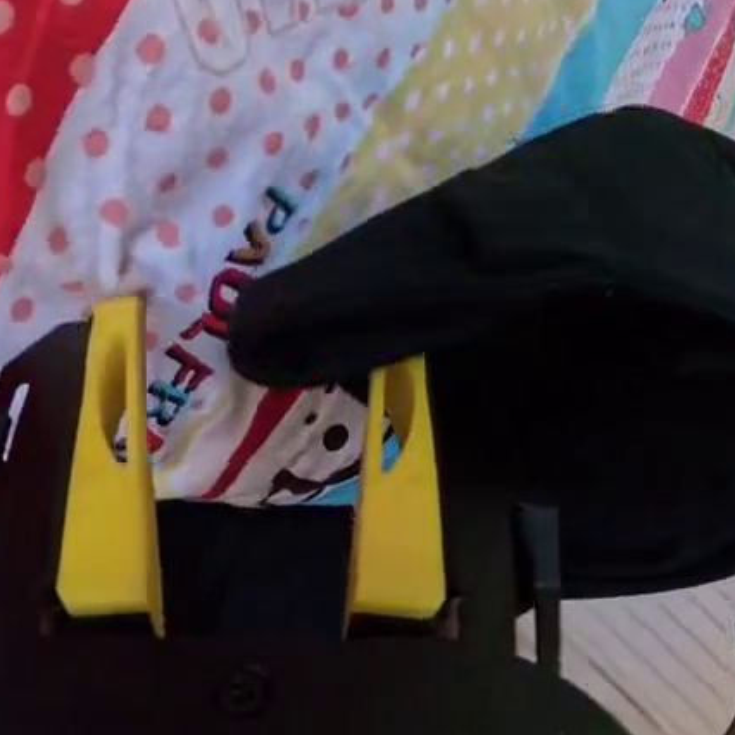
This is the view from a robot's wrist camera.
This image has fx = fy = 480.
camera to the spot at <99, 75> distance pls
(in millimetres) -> 107
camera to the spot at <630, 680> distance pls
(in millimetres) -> 2189
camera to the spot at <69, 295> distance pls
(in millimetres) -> 137
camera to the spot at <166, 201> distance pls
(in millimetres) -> 146
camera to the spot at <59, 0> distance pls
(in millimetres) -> 87
